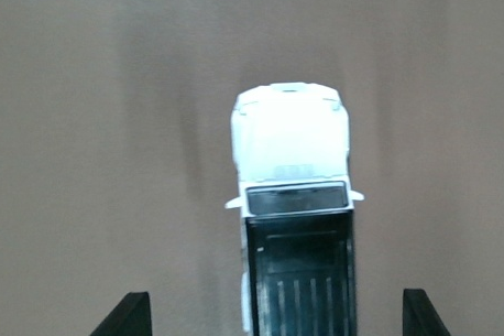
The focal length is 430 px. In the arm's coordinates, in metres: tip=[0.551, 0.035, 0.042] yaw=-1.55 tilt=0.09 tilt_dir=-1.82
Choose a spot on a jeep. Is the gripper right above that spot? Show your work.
Jeep: pixel (292, 144)
Where the gripper would land: (279, 293)
Gap right in the picture ≈ 0.007 m
Gap up in the picture ≈ 0.057 m
Picture right, in the arm's axes = (cos(yaw), sin(yaw)) = (cos(-1.55), sin(-1.55)) = (0.021, -1.000)
Picture up, in the arm's axes = (-sin(yaw), cos(yaw)) = (1.000, 0.021)
Move = gap right · picture right + gap up · picture up = 0.007 · (0.021, -1.000) + 0.057 · (1.000, 0.021) = (0.057, -0.006) m
Target = tip + move = (0.551, 0.035) + (0.057, -0.006) = (0.608, 0.029) m
Length of the move = √(0.057² + (-0.006)²) = 0.057 m
Lined up (within 0.02 m)? 0.057 ≥ 0.02, so no
